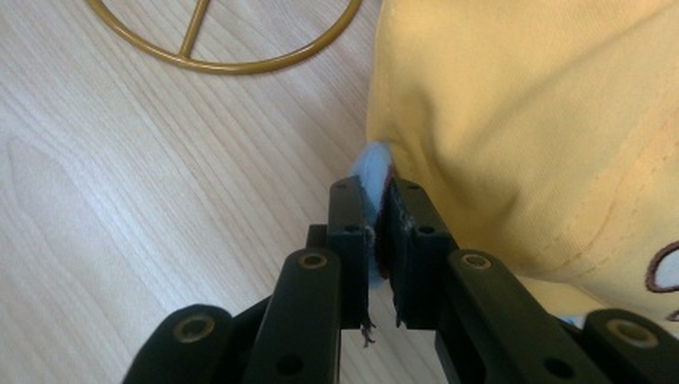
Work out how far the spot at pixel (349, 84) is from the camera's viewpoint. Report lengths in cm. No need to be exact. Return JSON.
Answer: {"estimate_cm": 19}
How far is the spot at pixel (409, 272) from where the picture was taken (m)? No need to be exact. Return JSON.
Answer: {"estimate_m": 0.08}
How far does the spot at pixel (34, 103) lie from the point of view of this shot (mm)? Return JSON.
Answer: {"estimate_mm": 163}
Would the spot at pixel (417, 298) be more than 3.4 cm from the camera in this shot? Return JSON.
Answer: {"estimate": true}
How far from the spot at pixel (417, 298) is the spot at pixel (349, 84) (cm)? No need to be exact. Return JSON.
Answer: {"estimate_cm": 14}
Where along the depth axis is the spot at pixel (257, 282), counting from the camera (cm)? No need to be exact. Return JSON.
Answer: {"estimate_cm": 17}
